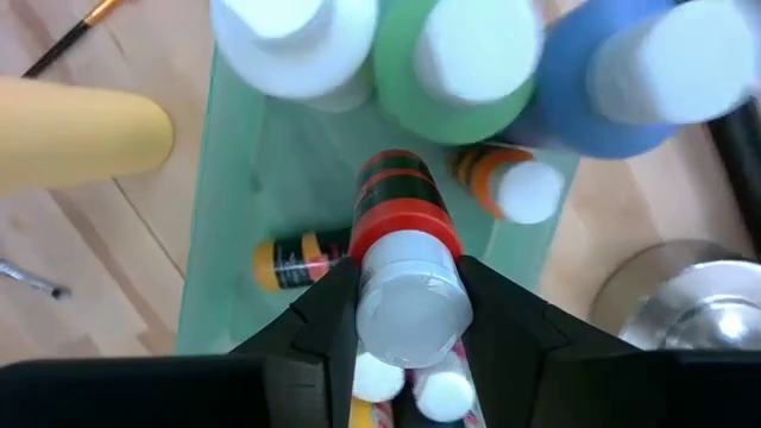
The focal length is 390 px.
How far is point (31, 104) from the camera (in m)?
0.150
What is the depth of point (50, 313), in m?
0.280
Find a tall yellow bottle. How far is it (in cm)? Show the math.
Position in the image: (83, 134)
Opposite edges: (86, 88), (86, 181)
Span in the image = 181 - 88 = 93 px
True span ≈ 4.5 cm
Distance = focal length * true span / span in the image = 390 * 4.5 / 93 = 18.9 cm
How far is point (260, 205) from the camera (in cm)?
26.3
